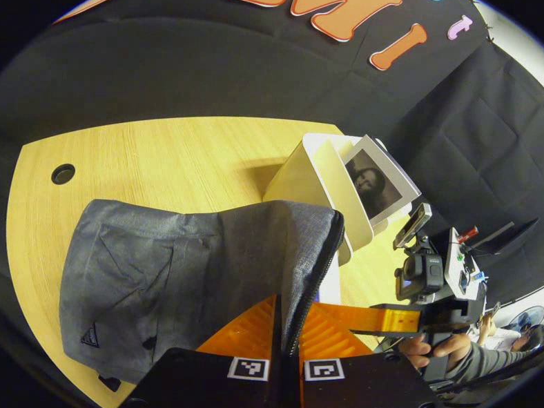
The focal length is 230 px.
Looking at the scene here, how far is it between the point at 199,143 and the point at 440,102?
1219 millimetres

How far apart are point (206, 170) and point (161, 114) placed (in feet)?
0.74

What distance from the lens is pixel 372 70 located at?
1.966ft

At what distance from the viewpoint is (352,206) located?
408 millimetres

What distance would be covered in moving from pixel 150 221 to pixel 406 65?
3.366 ft

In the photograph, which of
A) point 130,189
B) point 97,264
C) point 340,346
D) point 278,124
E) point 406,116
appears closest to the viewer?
point 340,346

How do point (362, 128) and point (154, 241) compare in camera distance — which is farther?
point (362, 128)

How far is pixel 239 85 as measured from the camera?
0.50 meters

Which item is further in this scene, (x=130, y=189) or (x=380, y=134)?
(x=380, y=134)

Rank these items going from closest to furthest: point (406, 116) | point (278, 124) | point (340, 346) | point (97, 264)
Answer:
point (340, 346), point (97, 264), point (278, 124), point (406, 116)

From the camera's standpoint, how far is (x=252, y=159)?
55.9 cm

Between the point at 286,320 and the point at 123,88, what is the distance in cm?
52.8

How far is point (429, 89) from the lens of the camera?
826 mm

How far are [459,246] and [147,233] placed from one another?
1451mm

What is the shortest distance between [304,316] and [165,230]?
0.29m

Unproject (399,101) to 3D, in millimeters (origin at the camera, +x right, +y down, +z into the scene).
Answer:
(646, -613, 888)

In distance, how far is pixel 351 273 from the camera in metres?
0.49

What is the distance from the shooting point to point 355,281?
479 millimetres

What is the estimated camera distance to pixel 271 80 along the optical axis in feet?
1.74

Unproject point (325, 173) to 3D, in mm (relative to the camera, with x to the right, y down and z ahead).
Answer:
(109, -71, 440)

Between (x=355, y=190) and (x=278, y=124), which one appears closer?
(x=355, y=190)

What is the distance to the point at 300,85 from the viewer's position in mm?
592

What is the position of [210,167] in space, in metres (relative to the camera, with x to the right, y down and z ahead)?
(-0.139, -0.095, 0.483)
